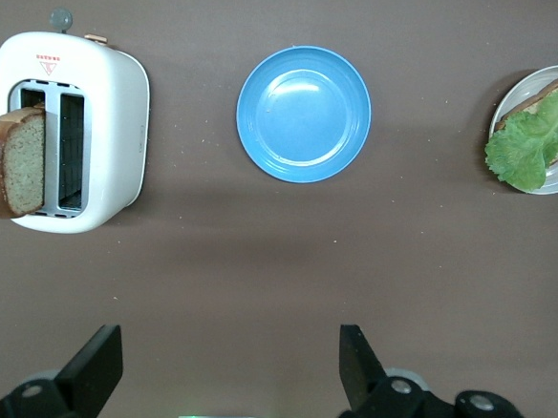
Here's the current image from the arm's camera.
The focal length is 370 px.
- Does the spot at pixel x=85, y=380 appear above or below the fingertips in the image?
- Below.
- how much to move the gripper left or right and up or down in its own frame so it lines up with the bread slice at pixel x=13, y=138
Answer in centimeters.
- Left 21.9 cm, then up 9.7 cm.
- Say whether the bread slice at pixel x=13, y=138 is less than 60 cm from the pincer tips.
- Yep.
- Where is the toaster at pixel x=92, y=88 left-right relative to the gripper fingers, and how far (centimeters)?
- Left 16.4 cm.
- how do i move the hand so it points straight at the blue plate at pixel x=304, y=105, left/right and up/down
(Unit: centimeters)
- Right 8.3 cm, then up 15.9 cm.
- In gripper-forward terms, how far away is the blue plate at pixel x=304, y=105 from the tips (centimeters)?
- 40.8 cm.
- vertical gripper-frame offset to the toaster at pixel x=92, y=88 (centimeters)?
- Up 15.4 cm.
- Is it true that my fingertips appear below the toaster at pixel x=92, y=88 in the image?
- Yep.
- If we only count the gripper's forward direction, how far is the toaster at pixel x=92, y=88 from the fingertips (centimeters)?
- 24.2 cm.
